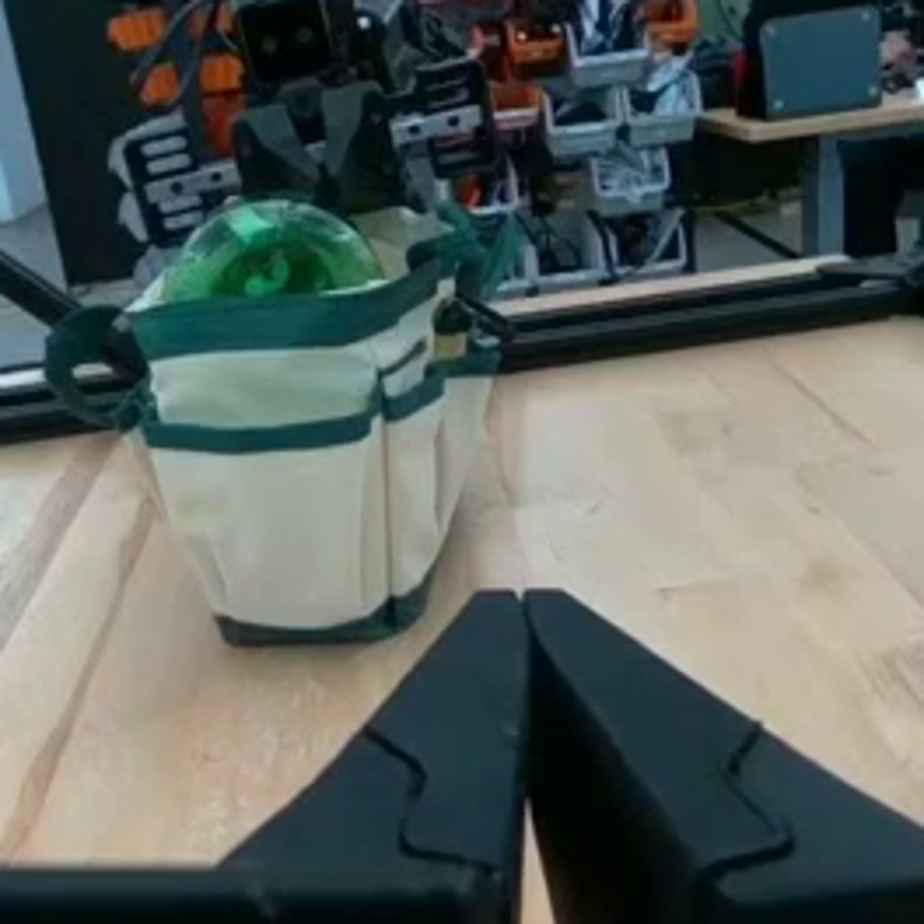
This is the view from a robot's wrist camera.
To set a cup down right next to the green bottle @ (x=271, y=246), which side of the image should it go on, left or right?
left
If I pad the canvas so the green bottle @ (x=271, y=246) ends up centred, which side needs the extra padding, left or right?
left
